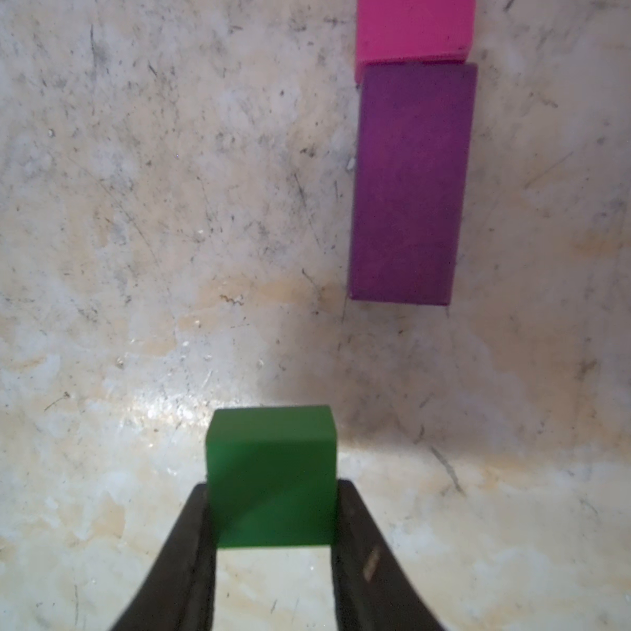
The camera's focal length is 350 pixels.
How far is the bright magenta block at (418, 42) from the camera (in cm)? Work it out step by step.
Actual size: about 2.9 cm
Endpoints: (356, 42), (471, 42)
Size in the image = 471 - 356 = 115 px
Depth = focal length * actual size / size in the image = 350 * 2.9 / 115 = 8.8 cm
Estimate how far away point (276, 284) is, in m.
0.125
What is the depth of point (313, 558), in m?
0.139
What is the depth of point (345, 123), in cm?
11.3
